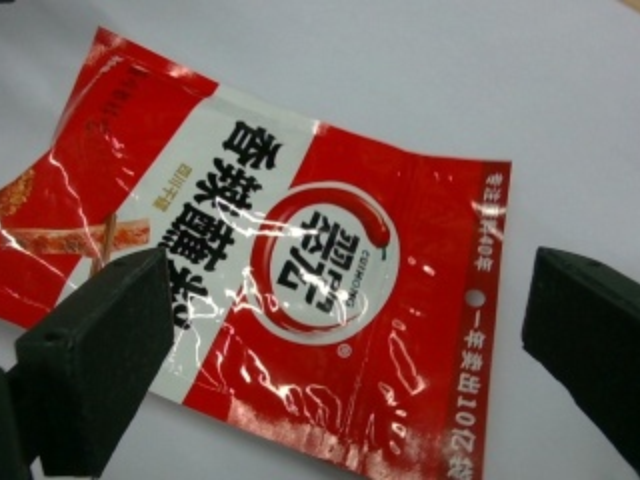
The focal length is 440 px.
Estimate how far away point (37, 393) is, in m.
0.06
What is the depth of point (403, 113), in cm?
25.0
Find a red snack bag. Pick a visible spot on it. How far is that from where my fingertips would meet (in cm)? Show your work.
Where the fingertips would meet: pixel (345, 272), depth ≈ 11.2 cm
Red snack bag: pixel (329, 233), depth ≈ 19.7 cm
Forward = object depth - fingertip depth = 19.7 - 11.2 = 8.5 cm
Right of the fingertips ≈ -0.1 cm
Down from the fingertips ≈ -1.2 cm
Straight-line distance = √(forward² + right² + down²) = √(8.5² + (-0.1)² + (-1.2)²) = 8.6 cm
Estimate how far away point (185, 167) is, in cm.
19.4
